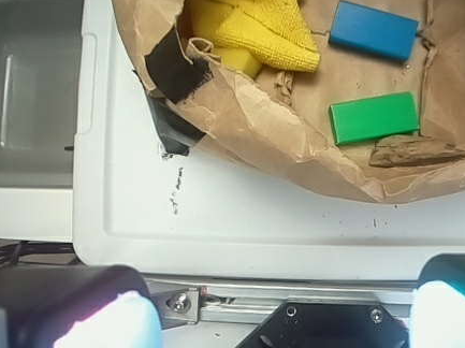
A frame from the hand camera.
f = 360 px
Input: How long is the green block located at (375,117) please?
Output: 0.062 m.
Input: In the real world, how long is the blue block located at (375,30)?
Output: 0.060 m.
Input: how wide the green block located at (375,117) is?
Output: 0.031 m.
